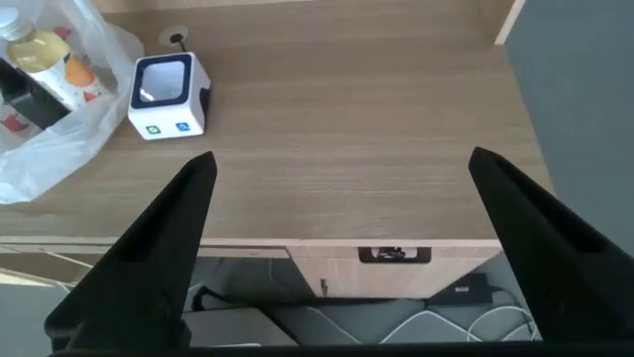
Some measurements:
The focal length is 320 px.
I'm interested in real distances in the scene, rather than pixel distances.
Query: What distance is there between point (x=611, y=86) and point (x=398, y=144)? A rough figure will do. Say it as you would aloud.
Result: One hundred sixty centimetres.
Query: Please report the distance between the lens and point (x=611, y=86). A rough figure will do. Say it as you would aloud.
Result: One hundred forty-five centimetres.
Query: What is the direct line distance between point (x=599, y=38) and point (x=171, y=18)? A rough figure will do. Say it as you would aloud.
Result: One hundred ninety-nine centimetres.
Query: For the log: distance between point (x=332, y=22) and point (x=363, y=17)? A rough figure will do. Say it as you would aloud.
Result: Six centimetres.
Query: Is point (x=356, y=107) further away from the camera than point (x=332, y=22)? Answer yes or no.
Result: No.
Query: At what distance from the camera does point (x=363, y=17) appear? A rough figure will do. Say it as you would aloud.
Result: Sixty-three centimetres.
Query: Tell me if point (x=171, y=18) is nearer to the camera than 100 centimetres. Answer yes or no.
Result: Yes.
